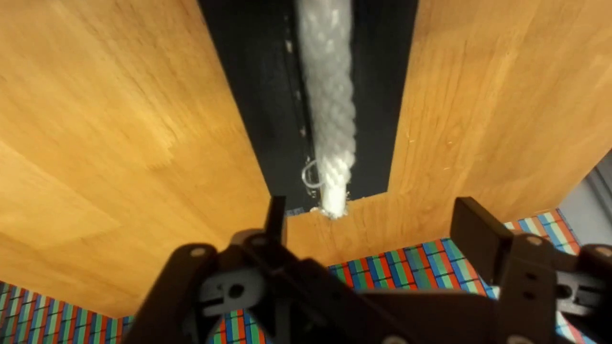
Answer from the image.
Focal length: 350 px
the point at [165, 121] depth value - 209 millimetres.
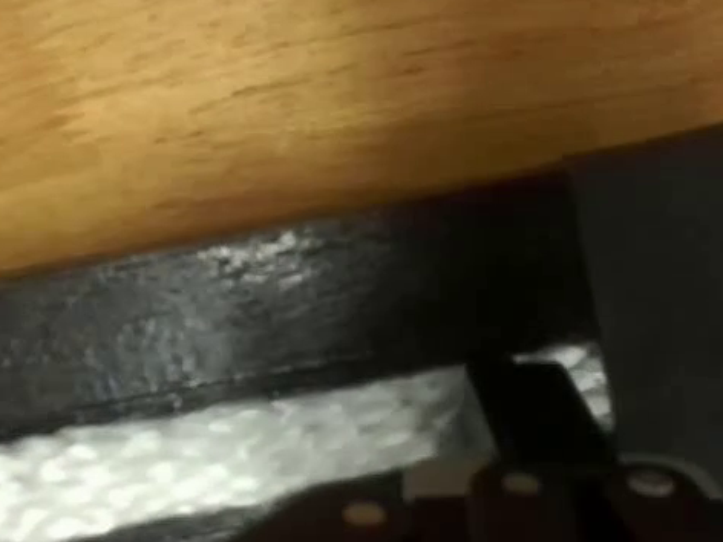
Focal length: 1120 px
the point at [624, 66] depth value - 210 millimetres.
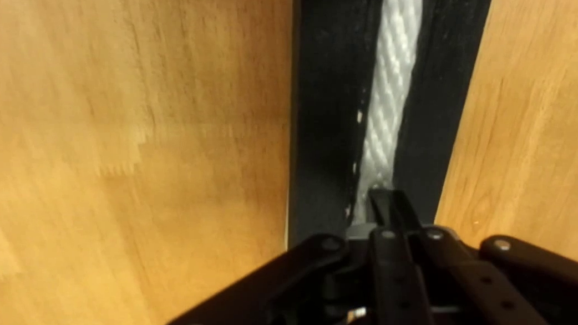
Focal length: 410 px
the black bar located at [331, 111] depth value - 149 millimetres.
